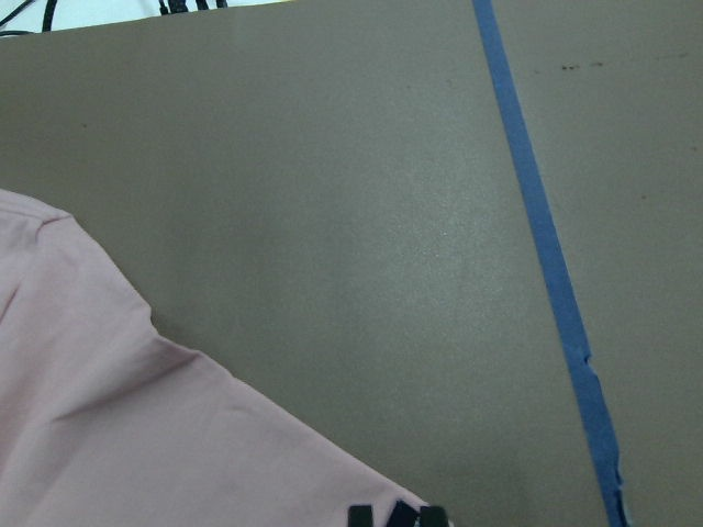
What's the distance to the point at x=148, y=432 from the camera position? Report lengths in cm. 19.0 centimetres
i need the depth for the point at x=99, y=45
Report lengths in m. 0.292 metres
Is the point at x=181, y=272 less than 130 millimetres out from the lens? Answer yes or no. no
